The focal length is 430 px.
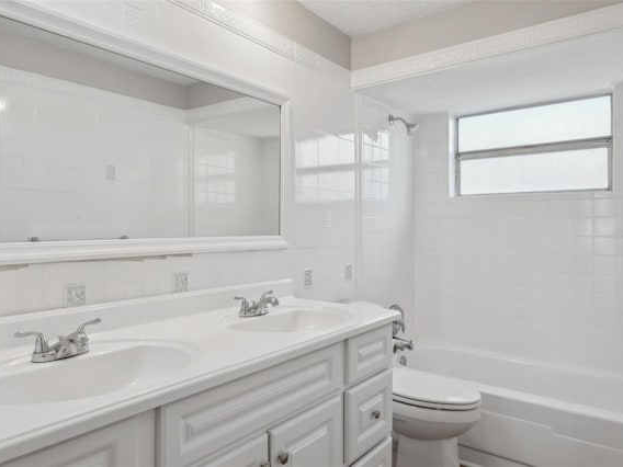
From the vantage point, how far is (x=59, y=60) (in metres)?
1.30

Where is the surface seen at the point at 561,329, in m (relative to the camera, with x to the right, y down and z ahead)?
(1.61, 0.62, 2.80)

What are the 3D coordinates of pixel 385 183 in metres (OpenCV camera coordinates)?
(0.51, -0.35, 2.98)

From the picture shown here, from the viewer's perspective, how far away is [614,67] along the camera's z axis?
230 cm

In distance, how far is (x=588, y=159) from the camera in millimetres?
2782

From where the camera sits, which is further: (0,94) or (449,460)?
(449,460)

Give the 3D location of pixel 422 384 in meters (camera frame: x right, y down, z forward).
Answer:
(0.57, 0.77, 2.20)

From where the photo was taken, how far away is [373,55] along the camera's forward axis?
102 inches

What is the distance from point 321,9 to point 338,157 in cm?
80

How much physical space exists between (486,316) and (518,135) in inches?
51.2

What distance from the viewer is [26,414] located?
718 millimetres

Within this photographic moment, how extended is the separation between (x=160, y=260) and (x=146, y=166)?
0.34 m

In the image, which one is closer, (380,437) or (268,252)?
(380,437)

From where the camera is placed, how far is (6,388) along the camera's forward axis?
938 millimetres

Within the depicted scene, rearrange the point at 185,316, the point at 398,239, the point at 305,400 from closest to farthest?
1. the point at 305,400
2. the point at 185,316
3. the point at 398,239

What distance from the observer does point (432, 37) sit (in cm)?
237

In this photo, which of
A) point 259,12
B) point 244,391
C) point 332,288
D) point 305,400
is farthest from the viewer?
point 332,288

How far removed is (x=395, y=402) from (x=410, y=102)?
195 cm

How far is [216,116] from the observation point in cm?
178

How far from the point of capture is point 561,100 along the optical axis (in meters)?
2.86

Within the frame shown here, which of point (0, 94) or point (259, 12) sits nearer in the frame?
point (0, 94)

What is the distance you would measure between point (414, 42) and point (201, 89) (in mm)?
1346

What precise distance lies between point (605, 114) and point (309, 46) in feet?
6.32
